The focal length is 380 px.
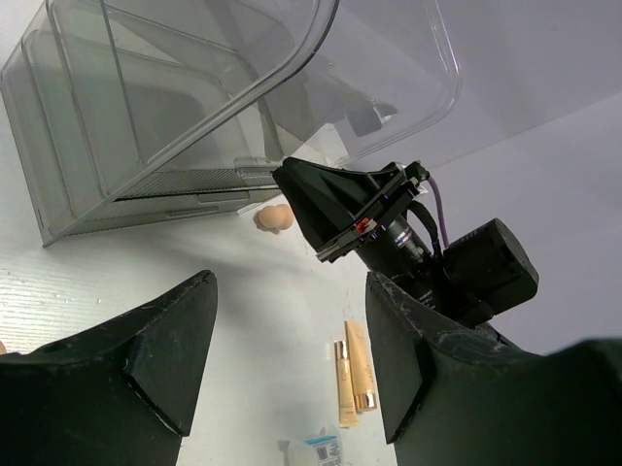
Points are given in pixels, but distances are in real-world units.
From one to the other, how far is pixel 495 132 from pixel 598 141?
6.80 inches

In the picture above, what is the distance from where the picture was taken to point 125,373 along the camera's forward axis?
7.5 centimetres

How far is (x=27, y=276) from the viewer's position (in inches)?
12.23

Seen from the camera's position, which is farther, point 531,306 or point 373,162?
point 373,162

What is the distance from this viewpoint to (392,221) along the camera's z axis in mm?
333

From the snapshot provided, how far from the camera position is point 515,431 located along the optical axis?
0.159ft

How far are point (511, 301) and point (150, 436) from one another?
31.9cm

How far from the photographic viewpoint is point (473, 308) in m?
0.339

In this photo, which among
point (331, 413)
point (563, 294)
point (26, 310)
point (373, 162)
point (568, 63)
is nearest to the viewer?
point (26, 310)

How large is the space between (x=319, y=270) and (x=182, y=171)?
0.401 meters

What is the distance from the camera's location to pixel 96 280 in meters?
0.354

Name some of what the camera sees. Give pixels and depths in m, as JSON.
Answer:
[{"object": "stick", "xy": [342, 383], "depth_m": 0.590}]

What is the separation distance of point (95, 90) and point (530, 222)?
29.70 inches

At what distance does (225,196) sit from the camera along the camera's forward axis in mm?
410

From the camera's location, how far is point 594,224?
667 millimetres

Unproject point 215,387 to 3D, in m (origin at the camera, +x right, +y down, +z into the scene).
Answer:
(-0.097, 0.166, 0.418)

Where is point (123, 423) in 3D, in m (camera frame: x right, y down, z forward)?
(-0.036, 0.037, 0.075)

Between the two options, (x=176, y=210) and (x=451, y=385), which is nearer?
(x=451, y=385)
